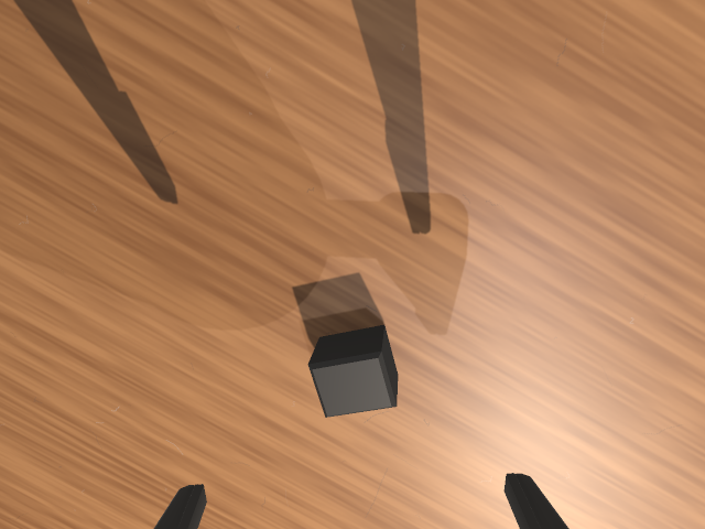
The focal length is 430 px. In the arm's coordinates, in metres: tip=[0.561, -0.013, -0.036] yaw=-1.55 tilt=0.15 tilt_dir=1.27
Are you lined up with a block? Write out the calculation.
Block: at (355, 371)
Where the gripper would land: (369, 395)
Offset right in the image ≈ -0.005 m
Offset up in the image ≈ 0.009 m
Image right, in the arm's axes = (cos(yaw), sin(yaw)) = (cos(-1.55), sin(-1.55)) = (0.021, -1.000)
Image up, in the arm's axes = (-sin(yaw), cos(yaw)) = (1.000, 0.021)
Move = offset right × image right + offset up × image up = -0.005 × (0.021, -1.000) + 0.009 × (1.000, 0.021) = (0.009, 0.005) m
Goal = tip + move = (0.561, -0.013) + (0.009, 0.005) = (0.570, -0.008) m
Length of the move = √(0.009² + 0.005²) = 0.010 m
Lined up (within 0.02 m)? 0.010 < 0.02, so yes
